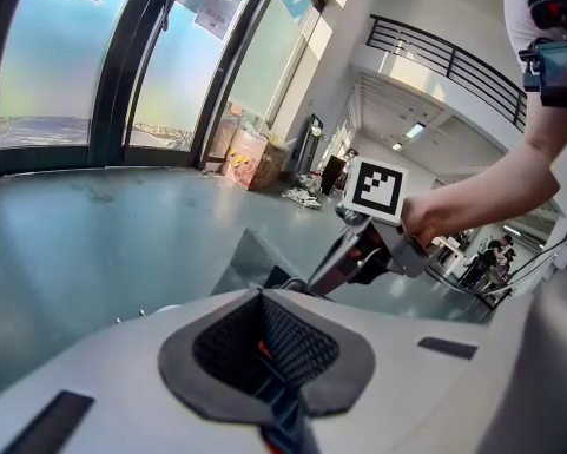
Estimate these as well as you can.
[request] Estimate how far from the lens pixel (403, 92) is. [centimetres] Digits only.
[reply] 255.5
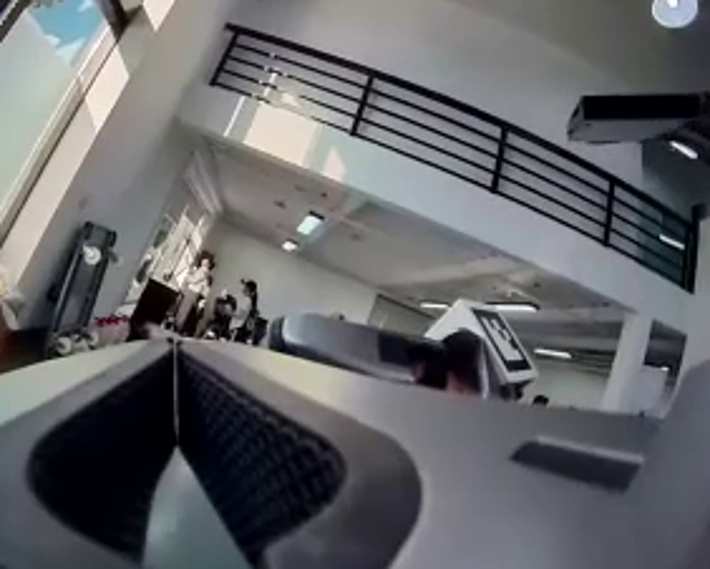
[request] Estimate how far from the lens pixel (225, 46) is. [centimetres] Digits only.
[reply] 316.7
